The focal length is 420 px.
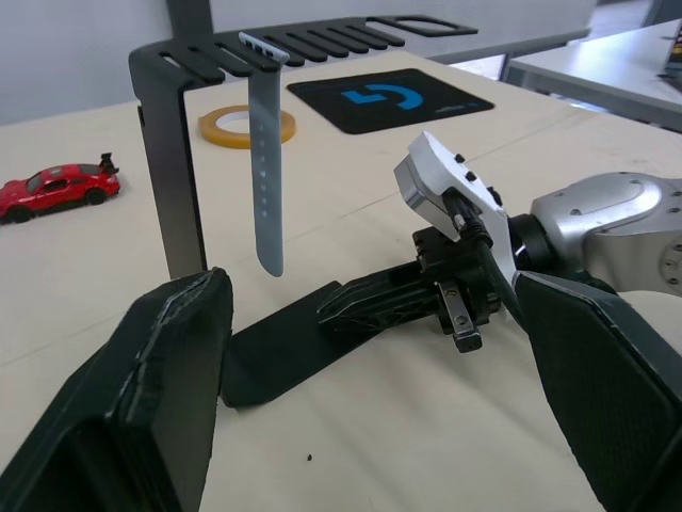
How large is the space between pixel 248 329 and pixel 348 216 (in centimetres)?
15.0

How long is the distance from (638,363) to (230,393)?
20.8 cm

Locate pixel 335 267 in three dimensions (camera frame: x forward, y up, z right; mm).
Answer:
(322, -9, -3)

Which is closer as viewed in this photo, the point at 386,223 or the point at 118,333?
the point at 118,333

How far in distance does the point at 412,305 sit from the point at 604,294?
0.177 m

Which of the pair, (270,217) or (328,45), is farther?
(270,217)

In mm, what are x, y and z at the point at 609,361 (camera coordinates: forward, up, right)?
(67, -17, 44)

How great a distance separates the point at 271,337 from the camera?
0.264m

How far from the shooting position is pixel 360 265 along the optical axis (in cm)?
32.6

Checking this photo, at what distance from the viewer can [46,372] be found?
242 mm

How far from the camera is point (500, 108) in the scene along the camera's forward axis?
610 millimetres

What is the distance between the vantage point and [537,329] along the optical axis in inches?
3.55

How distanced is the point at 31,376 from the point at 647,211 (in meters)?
0.351

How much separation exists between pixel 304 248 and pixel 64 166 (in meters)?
0.231

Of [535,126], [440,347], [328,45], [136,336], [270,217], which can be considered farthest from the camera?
[535,126]

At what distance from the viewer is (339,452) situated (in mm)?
212

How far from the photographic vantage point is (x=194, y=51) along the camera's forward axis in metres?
0.139

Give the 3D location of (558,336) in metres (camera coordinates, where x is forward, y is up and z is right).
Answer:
(0.081, -0.016, 0.043)

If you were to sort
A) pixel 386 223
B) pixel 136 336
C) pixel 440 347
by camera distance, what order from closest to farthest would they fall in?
pixel 136 336 < pixel 440 347 < pixel 386 223

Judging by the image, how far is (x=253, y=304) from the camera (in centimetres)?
29.0

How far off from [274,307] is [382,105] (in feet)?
1.296

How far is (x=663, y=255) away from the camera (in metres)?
0.210
